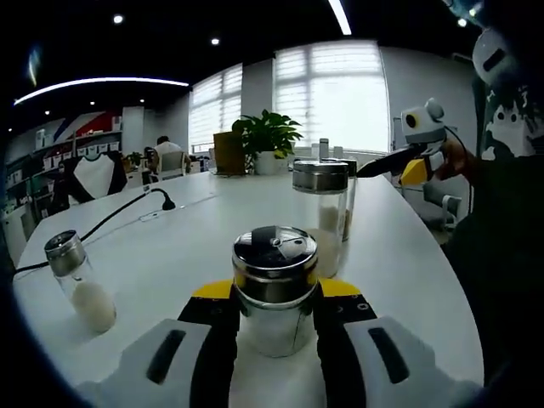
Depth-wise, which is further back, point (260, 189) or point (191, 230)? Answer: Point (260, 189) is deeper.
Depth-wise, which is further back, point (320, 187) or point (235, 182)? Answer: Point (235, 182) is deeper.
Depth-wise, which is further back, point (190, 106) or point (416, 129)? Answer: Point (190, 106) is deeper.
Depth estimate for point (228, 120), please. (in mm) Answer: It's roughly 3076 millimeters from the lens.
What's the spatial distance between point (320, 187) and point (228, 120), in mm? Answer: ~3464 millimeters
